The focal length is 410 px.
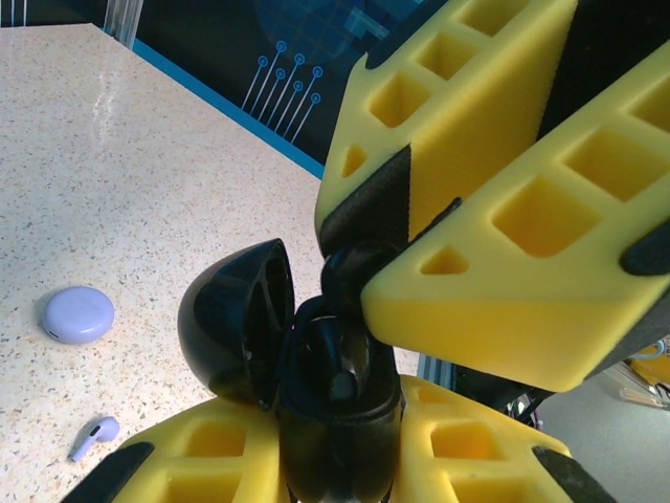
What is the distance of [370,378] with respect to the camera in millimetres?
67

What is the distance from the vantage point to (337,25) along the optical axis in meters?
0.642

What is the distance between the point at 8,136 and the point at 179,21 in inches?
15.93

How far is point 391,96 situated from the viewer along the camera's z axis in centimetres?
8.0

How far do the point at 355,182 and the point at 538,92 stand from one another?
0.043m

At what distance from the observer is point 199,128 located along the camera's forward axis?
62.2 centimetres

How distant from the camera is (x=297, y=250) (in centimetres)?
53.9

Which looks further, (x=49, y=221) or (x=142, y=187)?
(x=142, y=187)

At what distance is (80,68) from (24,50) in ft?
0.204

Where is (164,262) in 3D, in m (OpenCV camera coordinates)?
(-0.175, 0.012, 0.417)

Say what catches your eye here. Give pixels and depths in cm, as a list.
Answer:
- open black case (236, 314): 6.4 cm
- black earbud (351, 270): 6.9 cm
- lavender earbud (94, 435): 27.4 cm
- lavender case (75, 314): 31.5 cm

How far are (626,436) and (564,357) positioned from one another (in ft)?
2.521

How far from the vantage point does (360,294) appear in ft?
0.219

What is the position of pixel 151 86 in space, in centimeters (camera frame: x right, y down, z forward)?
(-28.9, -25.8, 63.6)

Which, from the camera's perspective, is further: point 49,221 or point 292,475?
point 49,221

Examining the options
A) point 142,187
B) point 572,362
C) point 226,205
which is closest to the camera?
point 572,362

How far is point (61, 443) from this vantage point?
0.888ft

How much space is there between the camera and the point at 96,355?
1.053ft
